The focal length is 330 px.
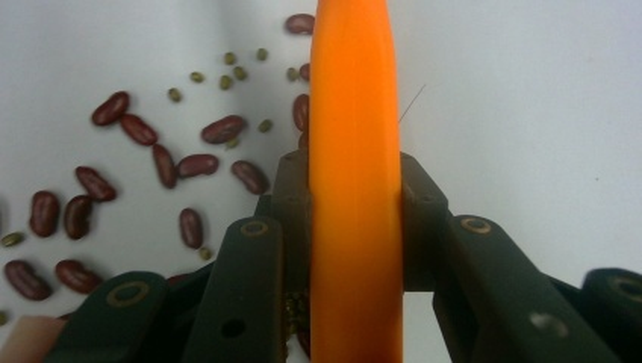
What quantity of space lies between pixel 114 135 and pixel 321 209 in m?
0.10

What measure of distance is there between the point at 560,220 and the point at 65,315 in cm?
23.4

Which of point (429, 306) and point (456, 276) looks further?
point (429, 306)

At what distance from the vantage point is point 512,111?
0.581ft

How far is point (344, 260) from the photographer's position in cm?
6.3

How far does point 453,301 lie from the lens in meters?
0.06

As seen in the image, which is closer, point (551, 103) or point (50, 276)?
point (50, 276)

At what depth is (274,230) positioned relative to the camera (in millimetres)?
65

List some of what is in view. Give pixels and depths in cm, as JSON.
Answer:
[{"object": "small brush", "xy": [353, 114], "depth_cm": 6.6}]

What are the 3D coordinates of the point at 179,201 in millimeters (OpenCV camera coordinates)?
(-53, 8, 124)

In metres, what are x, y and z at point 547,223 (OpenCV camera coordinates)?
(0.125, 0.023, 0.180)

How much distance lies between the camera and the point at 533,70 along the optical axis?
0.18 metres

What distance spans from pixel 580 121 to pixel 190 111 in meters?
0.21

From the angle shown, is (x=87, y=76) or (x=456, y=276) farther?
(x=87, y=76)

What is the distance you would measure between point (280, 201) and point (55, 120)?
10.2 centimetres

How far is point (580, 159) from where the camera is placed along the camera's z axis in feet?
0.63

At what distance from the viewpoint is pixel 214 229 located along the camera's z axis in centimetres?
12.7

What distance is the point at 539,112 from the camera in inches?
7.22
